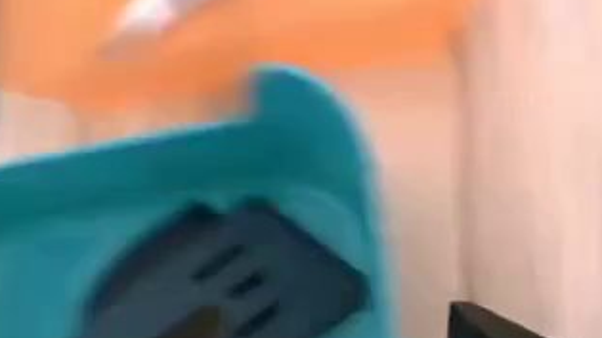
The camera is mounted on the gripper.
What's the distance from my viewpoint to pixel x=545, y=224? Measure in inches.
11.8 inches
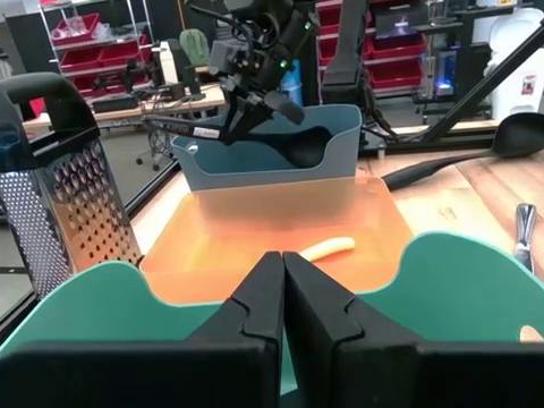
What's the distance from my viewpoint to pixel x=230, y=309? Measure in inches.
2.7 inches
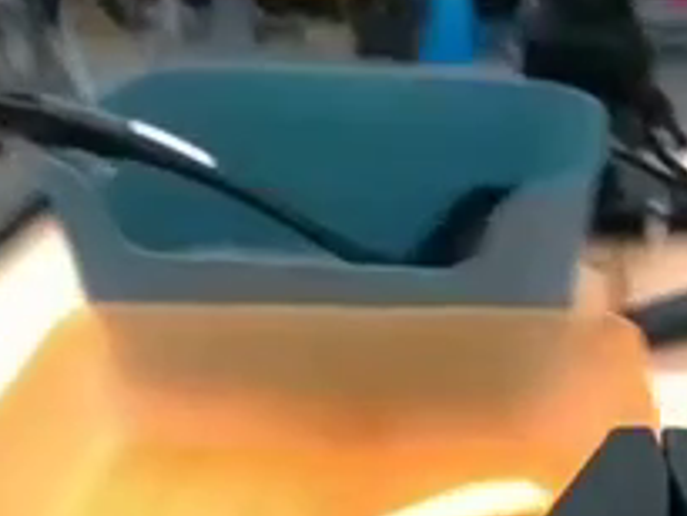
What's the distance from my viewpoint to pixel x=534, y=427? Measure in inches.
19.7 inches
